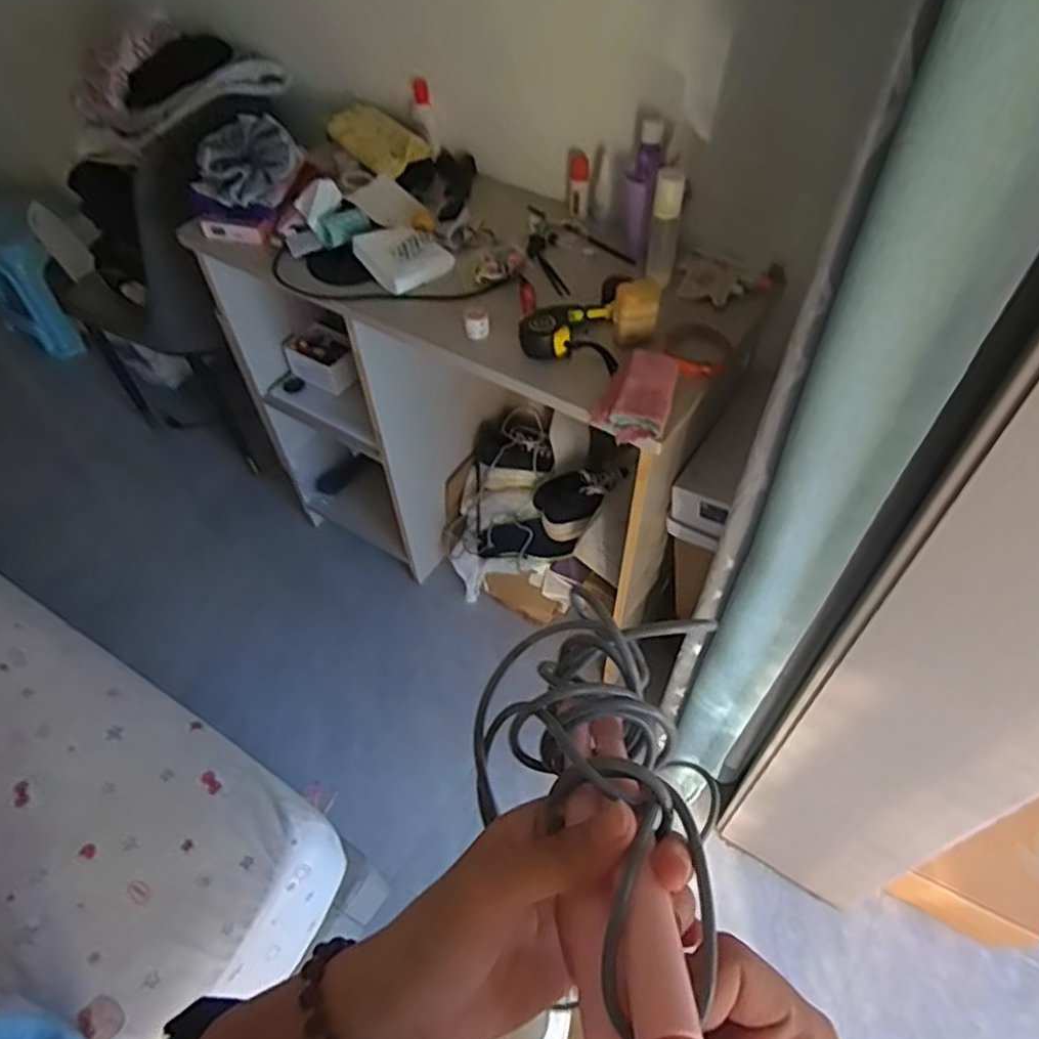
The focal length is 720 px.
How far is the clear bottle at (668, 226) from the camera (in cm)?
103.1
